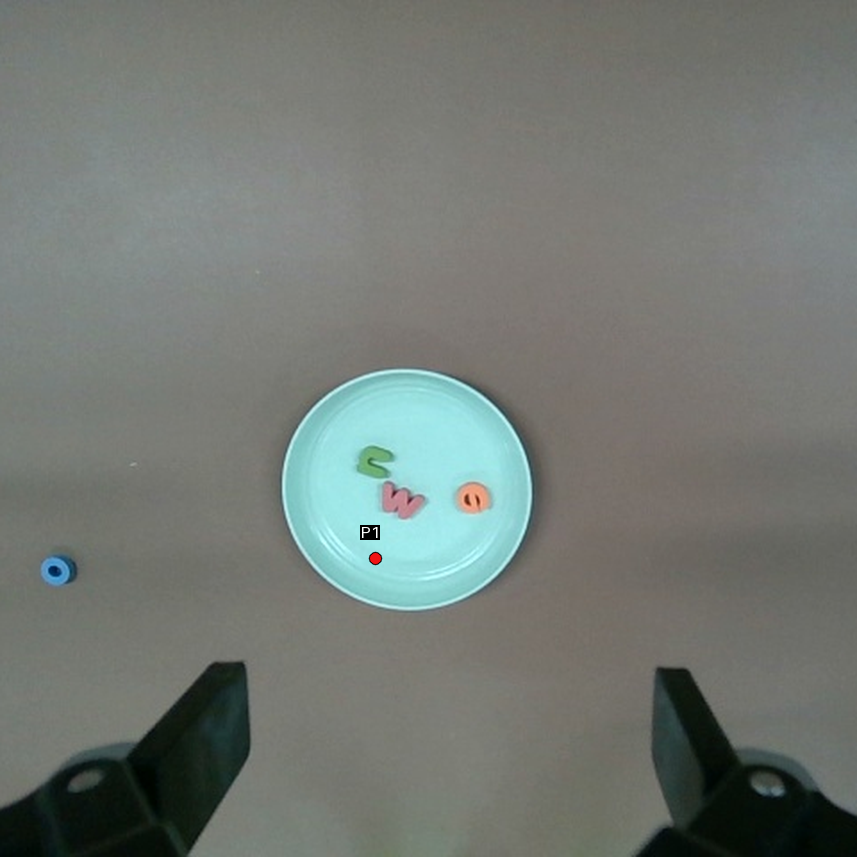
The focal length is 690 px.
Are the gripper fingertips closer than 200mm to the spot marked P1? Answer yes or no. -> no
